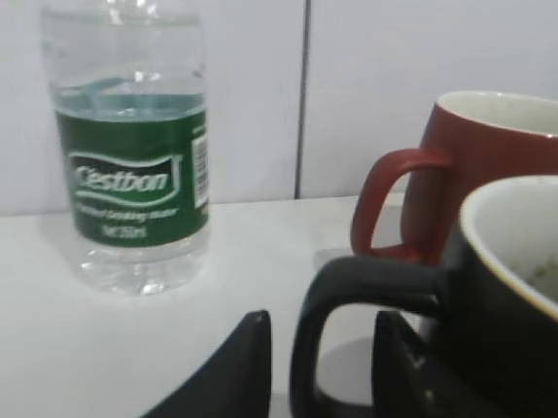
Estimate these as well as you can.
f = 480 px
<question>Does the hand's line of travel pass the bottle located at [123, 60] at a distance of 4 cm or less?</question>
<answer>no</answer>
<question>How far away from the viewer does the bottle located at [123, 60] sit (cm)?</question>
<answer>17.5</answer>
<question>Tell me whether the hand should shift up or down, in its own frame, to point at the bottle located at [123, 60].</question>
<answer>up</answer>
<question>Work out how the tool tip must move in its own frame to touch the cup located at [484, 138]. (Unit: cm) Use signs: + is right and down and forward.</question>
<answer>(+6.7, -3.3, +9.1)</answer>
